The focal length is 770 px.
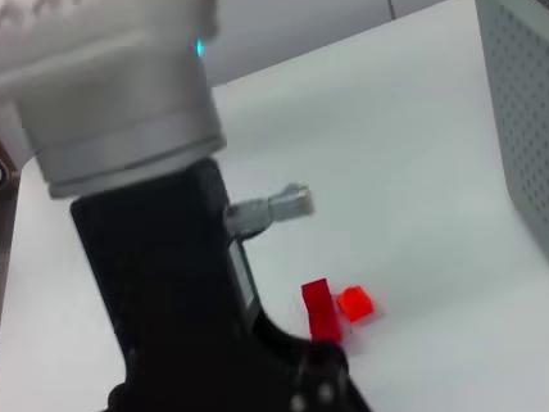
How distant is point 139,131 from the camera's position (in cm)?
20.8

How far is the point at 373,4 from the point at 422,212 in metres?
0.33

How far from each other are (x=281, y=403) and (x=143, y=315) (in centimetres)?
4.8

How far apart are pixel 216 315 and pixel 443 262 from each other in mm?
244

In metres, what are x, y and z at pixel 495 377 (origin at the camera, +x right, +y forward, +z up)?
(0.105, 0.363, -0.082)

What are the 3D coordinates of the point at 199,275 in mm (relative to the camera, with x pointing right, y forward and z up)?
(-21, 218, -19)

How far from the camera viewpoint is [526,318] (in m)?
0.39

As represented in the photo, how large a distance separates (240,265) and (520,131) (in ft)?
0.66

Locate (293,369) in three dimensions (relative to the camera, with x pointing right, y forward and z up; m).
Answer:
(0.005, 0.225, -0.048)

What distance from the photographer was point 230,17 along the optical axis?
73.7 cm

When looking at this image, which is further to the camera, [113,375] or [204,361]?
[113,375]

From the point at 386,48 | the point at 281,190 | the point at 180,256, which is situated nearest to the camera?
the point at 180,256

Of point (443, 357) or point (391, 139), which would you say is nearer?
point (443, 357)

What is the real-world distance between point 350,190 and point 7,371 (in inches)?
9.68

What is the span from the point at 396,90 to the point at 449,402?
309 millimetres

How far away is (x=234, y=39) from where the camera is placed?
2.456ft

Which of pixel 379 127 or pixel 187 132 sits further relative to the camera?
pixel 379 127

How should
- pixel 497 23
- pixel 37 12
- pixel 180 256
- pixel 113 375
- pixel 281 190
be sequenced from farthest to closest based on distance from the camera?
1. pixel 281 190
2. pixel 113 375
3. pixel 497 23
4. pixel 180 256
5. pixel 37 12

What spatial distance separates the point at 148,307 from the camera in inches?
8.77

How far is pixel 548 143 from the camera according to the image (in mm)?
333

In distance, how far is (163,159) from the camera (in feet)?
0.69

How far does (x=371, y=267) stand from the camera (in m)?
0.45

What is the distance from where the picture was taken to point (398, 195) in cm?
50.1
